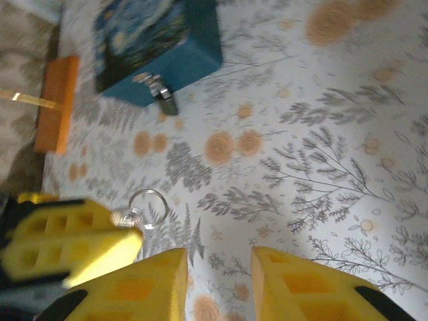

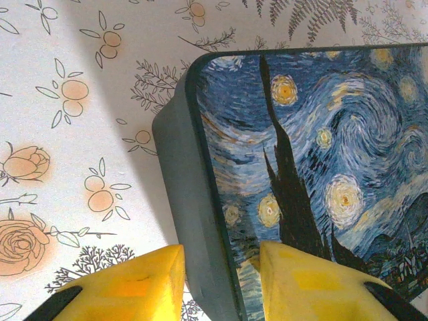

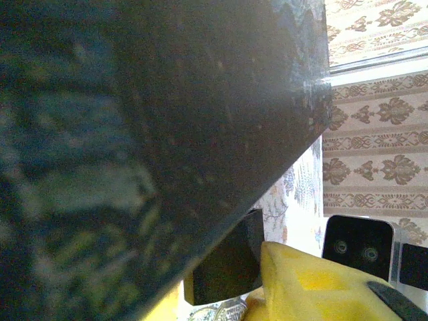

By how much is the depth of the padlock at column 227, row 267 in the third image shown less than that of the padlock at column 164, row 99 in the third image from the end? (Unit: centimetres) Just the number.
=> 25.6
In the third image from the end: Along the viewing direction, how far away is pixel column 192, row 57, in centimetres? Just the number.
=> 29.5
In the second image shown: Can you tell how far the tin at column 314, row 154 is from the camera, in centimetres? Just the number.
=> 10.7
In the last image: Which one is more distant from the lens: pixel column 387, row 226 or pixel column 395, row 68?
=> pixel column 395, row 68
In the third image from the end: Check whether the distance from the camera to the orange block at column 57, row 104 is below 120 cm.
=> yes
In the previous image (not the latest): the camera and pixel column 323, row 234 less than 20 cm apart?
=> yes
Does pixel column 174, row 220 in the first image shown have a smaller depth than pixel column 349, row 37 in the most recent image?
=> yes
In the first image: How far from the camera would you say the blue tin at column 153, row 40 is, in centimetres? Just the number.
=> 29.4
